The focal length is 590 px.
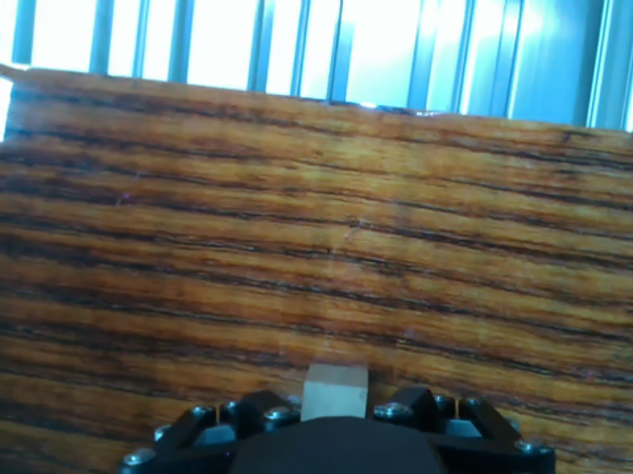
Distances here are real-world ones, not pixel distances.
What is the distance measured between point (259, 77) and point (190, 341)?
0.138m

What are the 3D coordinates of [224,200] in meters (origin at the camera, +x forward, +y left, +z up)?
(0.302, 0.046, 0.018)

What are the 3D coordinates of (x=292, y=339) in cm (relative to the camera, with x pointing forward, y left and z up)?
(30.2, 1.2, -5.2)

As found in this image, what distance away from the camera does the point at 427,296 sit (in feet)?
0.965

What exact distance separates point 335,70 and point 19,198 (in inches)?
6.83

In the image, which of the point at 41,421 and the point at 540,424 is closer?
the point at 540,424

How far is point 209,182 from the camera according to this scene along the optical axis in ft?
0.992

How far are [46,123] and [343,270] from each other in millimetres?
167

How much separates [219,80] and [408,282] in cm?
13.8

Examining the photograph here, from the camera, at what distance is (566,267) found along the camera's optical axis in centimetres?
28.6

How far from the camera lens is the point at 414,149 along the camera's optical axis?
0.955 ft

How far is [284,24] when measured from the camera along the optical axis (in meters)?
0.295

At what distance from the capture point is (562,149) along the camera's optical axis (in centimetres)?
28.4

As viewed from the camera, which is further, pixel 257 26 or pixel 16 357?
pixel 16 357

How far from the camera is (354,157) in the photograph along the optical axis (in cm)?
29.4

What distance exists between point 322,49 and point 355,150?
0.172 feet

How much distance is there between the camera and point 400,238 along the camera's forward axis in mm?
294

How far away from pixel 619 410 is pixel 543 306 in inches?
2.47

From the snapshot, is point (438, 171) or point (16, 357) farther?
point (16, 357)

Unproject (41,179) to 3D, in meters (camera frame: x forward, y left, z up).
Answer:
(0.311, 0.139, 0.029)

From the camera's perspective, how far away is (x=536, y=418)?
0.292 meters
